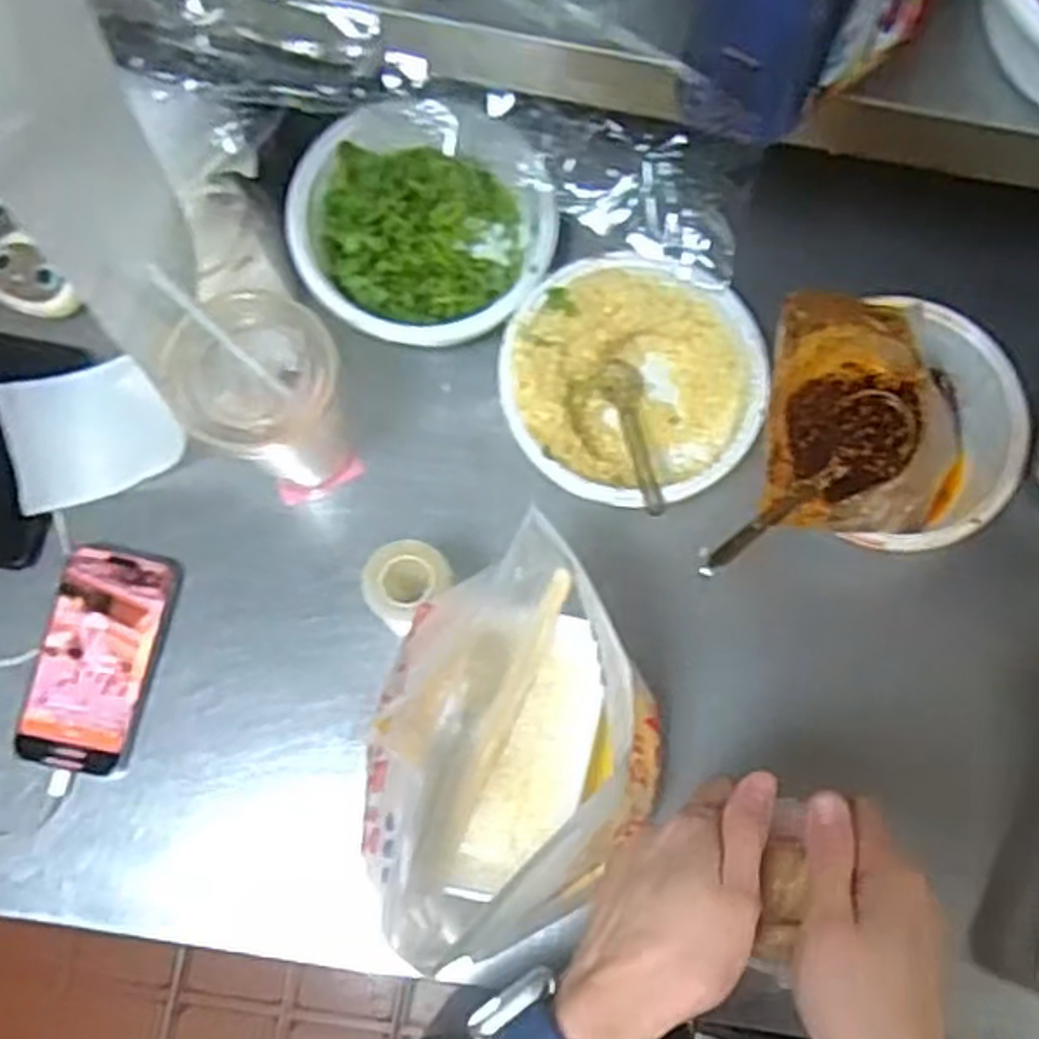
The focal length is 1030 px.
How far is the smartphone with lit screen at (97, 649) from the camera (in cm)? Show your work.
Edge pixels: (130, 551), (61, 771)
Actual size ≈ 14.9 cm
Size in pixels = √((130 − 61)² + (771 − 551)²) = 231 px
Depth = focal length × actual size ÷ size in pixels = 1030 × 14.9 ÷ 231 = 66.4 cm
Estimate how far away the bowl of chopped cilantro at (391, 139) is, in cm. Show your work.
Edge pixels: (283, 223), (559, 223)
Actual size ≈ 18.7 cm
Size in pixels = 559 − 283 = 276 px
Depth = focal length × actual size ÷ size in pixels = 1030 × 18.7 ÷ 276 = 69.8 cm
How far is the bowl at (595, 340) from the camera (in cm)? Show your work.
Edge pixels: (497, 382), (768, 382)
Actual size ≈ 18.3 cm
Size in pixels = 768 − 497 = 271 px
Depth = focal length × actual size ÷ size in pixels = 1030 × 18.3 ÷ 271 = 69.6 cm
